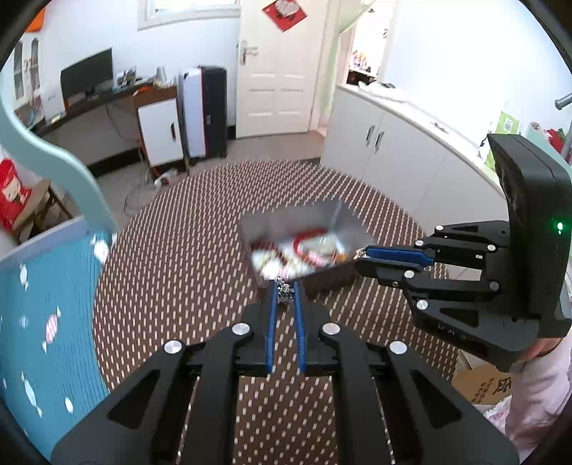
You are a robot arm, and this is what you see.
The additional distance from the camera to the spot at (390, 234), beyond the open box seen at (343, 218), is 5.4 cm.
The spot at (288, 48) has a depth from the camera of 149.3 cm.
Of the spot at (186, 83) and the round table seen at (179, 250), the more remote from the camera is the spot at (186, 83).
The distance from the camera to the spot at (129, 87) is 91.8 cm.
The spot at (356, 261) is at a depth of 17.0 cm.
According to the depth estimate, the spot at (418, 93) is 103.6 cm from the camera.
